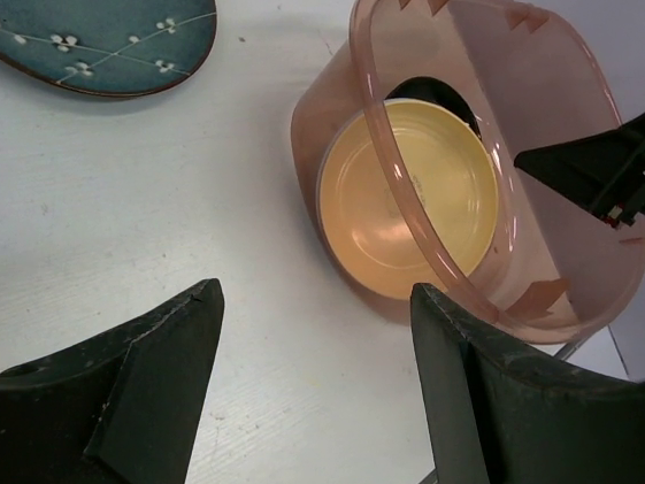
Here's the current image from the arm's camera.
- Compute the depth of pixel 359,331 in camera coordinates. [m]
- 0.45 m
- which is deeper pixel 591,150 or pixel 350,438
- pixel 350,438
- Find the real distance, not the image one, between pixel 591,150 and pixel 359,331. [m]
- 0.26 m
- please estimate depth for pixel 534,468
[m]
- 0.06 m
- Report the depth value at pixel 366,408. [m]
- 0.43 m
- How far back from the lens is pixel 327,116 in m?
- 0.40 m
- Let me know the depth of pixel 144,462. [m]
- 0.09 m
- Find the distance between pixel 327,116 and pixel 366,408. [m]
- 0.28 m
